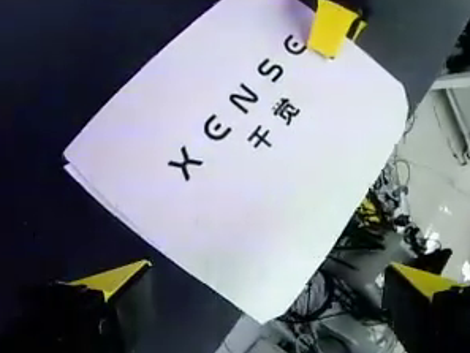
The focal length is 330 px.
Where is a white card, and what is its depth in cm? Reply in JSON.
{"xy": [287, 132], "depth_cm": 20.0}
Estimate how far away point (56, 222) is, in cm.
19.6
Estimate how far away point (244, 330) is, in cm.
98.9
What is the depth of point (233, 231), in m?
0.179
